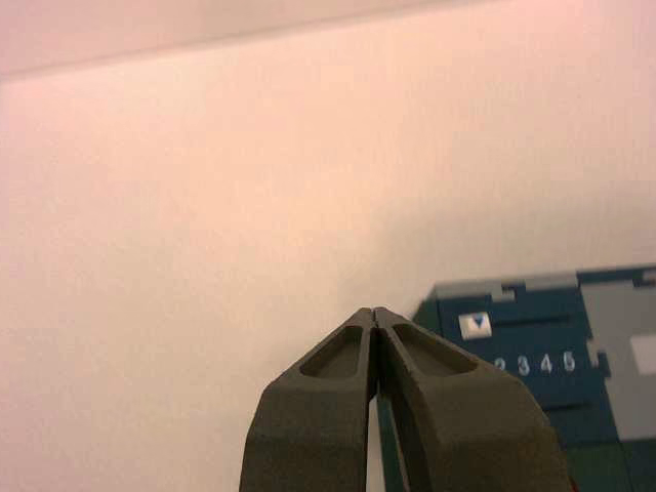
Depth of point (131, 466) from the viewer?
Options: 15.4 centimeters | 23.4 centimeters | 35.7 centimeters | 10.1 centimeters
35.7 centimeters

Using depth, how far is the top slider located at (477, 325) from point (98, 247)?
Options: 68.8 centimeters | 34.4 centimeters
34.4 centimeters

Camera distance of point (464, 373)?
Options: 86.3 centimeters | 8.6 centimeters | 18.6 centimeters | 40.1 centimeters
8.6 centimeters

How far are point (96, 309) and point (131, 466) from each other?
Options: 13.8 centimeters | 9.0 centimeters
13.8 centimeters

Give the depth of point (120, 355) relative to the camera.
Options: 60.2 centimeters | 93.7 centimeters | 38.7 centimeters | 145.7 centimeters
38.7 centimeters

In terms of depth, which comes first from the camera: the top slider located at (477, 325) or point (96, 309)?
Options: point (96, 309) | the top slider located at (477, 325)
the top slider located at (477, 325)

